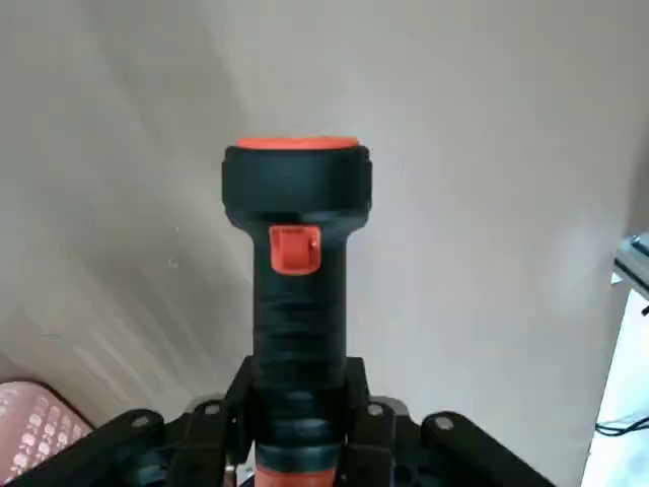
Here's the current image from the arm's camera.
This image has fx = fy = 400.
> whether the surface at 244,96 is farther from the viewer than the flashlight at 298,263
yes
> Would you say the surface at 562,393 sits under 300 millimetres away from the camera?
no
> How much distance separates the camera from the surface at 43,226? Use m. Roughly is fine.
0.35
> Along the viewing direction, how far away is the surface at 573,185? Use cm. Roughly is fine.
40
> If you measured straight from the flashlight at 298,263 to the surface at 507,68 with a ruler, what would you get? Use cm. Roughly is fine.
31
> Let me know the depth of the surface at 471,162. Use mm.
370
